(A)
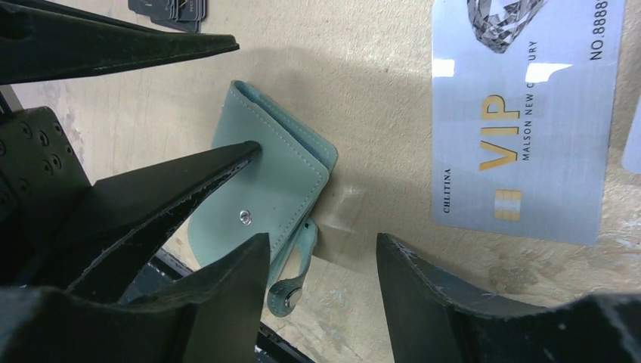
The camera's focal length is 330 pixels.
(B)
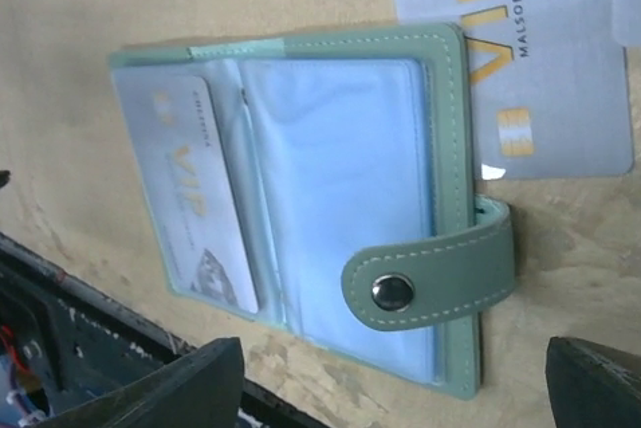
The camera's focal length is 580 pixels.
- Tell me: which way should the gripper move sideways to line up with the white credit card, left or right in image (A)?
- right
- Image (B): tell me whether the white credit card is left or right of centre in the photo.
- left
